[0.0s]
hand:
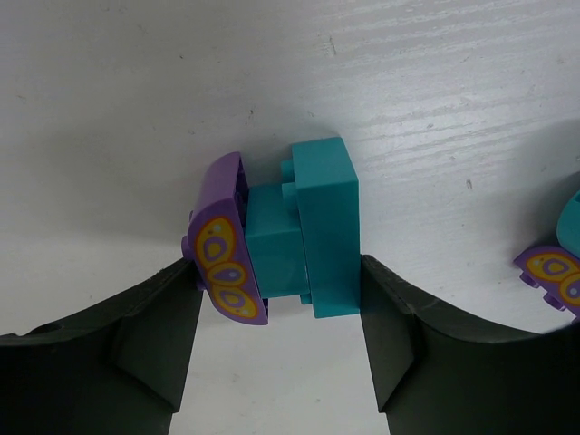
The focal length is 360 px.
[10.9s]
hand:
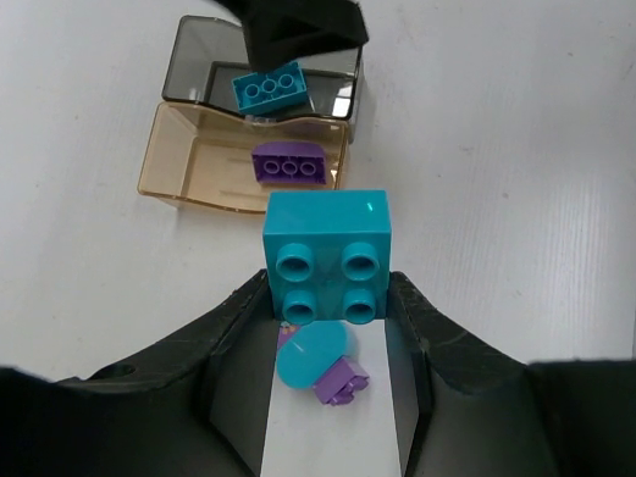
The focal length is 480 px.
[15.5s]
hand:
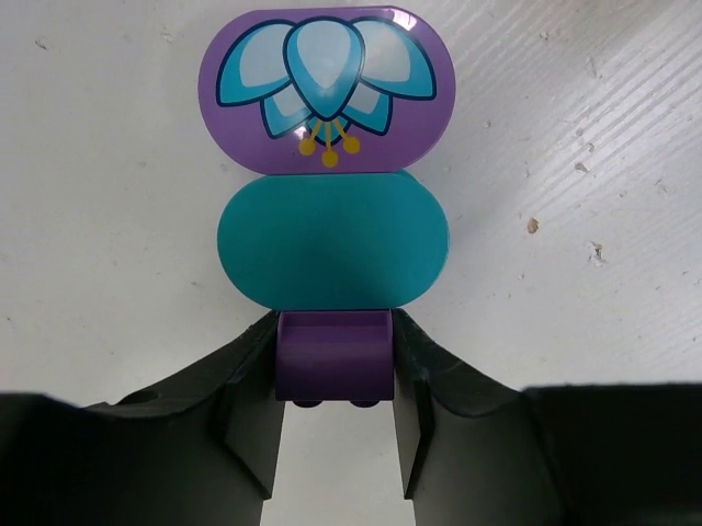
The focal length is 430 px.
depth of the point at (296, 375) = 113 mm.
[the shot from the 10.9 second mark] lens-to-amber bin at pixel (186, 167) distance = 452 mm.
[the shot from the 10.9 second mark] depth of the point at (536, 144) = 411 mm.
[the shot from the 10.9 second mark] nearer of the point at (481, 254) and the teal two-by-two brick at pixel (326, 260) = The teal two-by-two brick at pixel (326, 260).
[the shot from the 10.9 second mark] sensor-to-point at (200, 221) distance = 442 mm.
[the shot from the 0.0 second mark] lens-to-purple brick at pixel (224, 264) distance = 122 mm.
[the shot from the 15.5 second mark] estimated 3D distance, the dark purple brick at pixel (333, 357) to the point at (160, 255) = 96 mm.
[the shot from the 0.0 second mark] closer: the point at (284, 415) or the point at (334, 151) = The point at (334, 151).
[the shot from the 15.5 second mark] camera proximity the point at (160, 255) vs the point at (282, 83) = The point at (282, 83).
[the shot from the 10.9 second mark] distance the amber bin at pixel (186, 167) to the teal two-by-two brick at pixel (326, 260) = 362 mm.
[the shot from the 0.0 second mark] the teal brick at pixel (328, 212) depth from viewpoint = 111 mm.
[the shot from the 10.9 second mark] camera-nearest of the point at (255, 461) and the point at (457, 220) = The point at (255, 461).
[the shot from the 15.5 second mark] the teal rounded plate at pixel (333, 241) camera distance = 116 mm.
